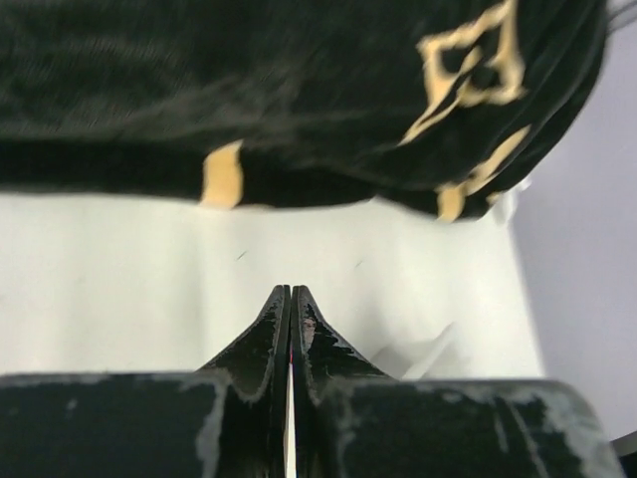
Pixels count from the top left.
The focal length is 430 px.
**Check whether the distance from the camera to the point at <233, 309> is below 40 cm.**
yes

**Which is at a greater distance from the camera, the point at <48, 35> or the point at <143, 271>? Reply in plain English.**
the point at <143, 271>

**depth of the point at <429, 335>
(Unit: centimetres) Reply in plain English.**
Its depth is about 48.6 cm.

**Tell me the distance from the viewpoint to the point at <36, 267>. (Unit: centimetres) Reply in plain English.**
Roughly 24.9 cm.

**Quick one: depth of the point at <267, 256> in centimetres? Reply in plain English.**
Its depth is about 36.6 cm.

**At what distance from the camera does the point at <416, 323> appear in centimetres? Reply in plain English.**
Close to 47.5 cm.

